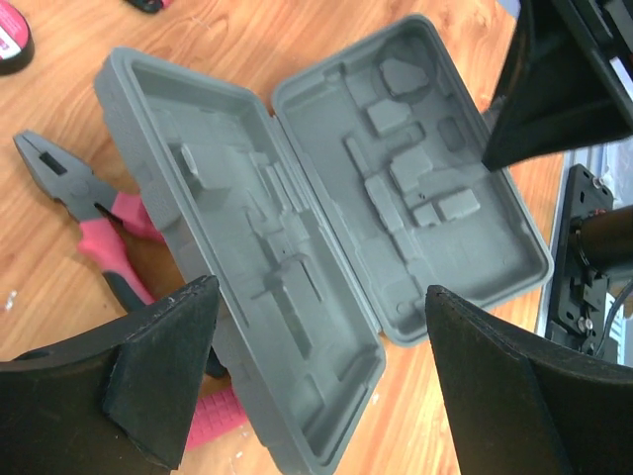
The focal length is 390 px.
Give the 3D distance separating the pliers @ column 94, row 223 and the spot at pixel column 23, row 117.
Estimated: 76 mm.
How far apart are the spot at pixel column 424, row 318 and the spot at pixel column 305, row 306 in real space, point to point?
96 mm or so.
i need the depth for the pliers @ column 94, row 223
About 195 mm.
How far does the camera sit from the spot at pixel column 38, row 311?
I'd estimate 191 mm.
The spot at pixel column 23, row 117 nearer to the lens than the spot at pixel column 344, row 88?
Yes
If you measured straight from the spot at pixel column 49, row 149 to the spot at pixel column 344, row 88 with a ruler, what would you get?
Somewhere around 188 mm.
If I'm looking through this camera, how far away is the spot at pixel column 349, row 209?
The depth is 272 mm.
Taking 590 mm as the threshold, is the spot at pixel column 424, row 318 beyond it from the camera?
No
